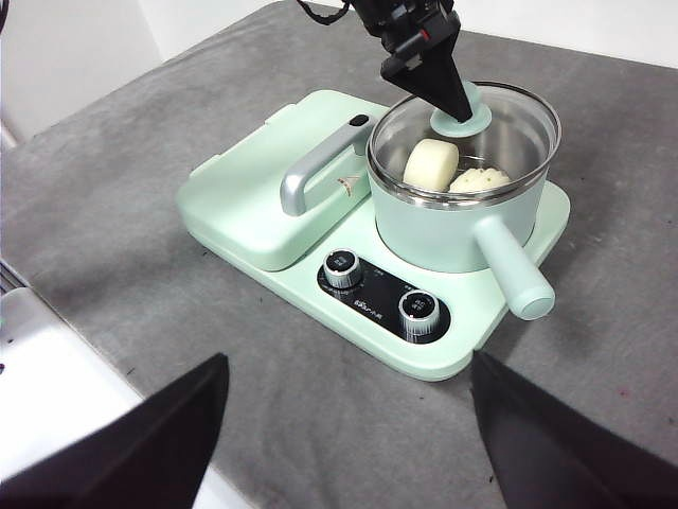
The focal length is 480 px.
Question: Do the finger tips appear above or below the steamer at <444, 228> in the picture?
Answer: below

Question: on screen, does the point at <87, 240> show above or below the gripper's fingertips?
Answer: above

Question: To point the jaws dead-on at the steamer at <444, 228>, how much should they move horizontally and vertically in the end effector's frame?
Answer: 7.8 centimetres right, 4.9 centimetres down

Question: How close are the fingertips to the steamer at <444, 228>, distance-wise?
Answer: 27.8 centimetres

